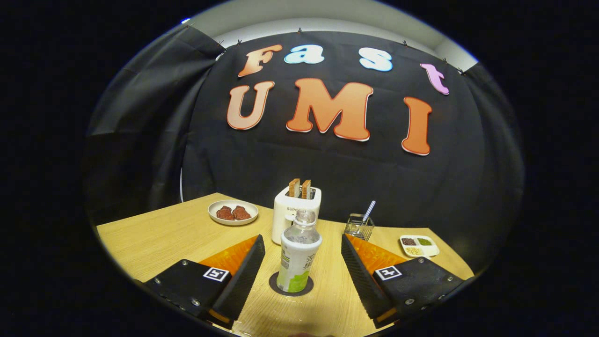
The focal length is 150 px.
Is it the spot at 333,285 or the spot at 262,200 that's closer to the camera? The nearer one is the spot at 333,285.
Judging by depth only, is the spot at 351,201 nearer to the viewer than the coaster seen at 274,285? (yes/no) no
